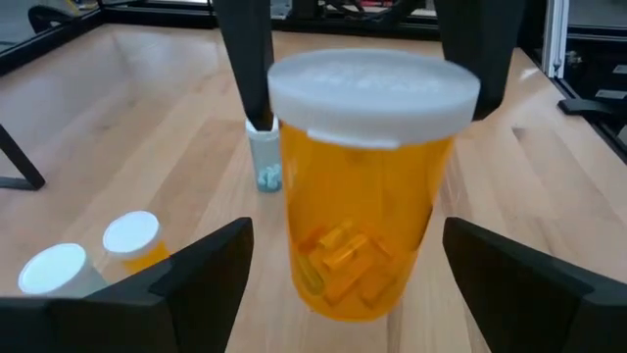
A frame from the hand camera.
Euclidean distance to the large orange medicine bottle located at x=364, y=186 from fingertips = 53 mm
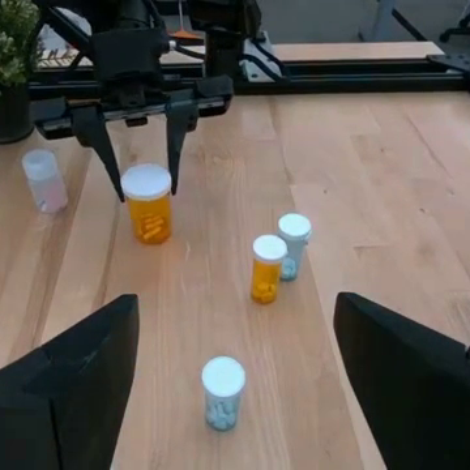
Euclidean distance to the orange bottle located at x=268, y=266 from fingertips = 224 mm
